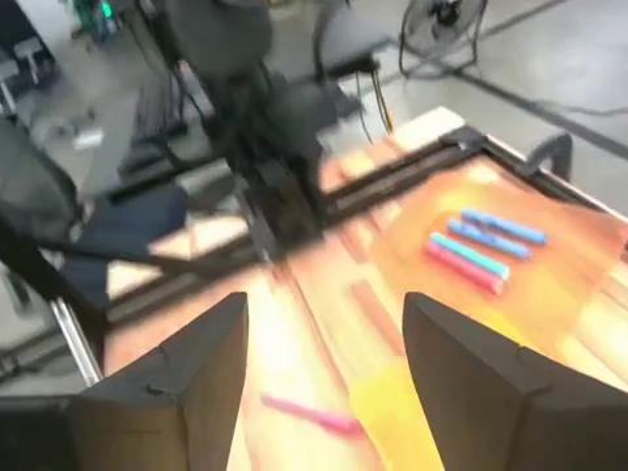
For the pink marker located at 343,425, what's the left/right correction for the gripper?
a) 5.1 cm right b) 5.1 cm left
a
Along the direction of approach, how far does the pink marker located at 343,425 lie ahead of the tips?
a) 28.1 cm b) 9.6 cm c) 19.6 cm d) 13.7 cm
a
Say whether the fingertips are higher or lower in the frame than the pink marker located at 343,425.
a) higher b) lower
a
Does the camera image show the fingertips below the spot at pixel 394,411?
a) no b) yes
a
